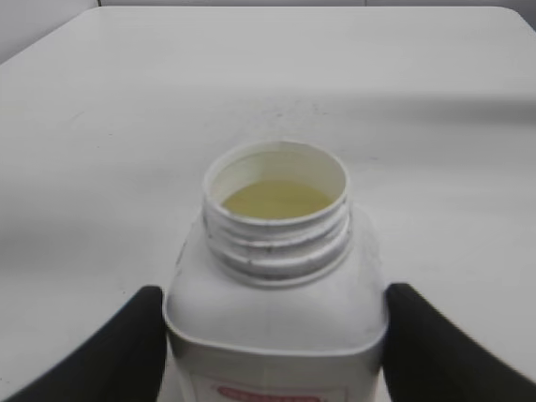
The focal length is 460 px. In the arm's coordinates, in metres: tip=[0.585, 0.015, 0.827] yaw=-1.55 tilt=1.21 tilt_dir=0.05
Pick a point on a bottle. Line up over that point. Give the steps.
Bottle: at (275, 313)
Going straight down, the gripper lands at: (274, 322)
Offset right in the picture ≈ 0.001 m
Offset up in the picture ≈ -0.008 m
Picture right, in the arm's axes = (cos(yaw), sin(yaw)) = (cos(-1.55), sin(-1.55)) = (0.021, -1.000)
Picture up, in the arm's axes = (-sin(yaw), cos(yaw)) = (1.000, 0.021)
Move = offset right · picture right + offset up · picture up = 0.001 · (0.021, -1.000) + (-0.008) · (1.000, 0.021) = (-0.008, -0.001) m
Target = tip + move = (0.585, 0.015) + (-0.008, -0.001) = (0.577, 0.014) m
Length of the move = √((-0.008)² + (-0.001)²) = 0.008 m
Lined up to begin with (within 0.02 m)? 0.008 < 0.02, so yes
